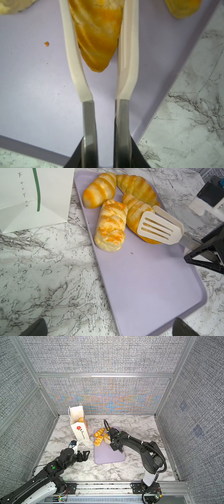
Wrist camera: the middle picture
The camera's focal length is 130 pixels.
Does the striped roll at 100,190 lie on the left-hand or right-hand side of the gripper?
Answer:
To bring the tool in line with the striped roll at 100,190, nudge it left.
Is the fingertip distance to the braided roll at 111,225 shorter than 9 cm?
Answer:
No
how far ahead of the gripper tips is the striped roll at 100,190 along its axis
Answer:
The striped roll at 100,190 lies ahead of the gripper tips, along the gripper axis, by 0.255 m.
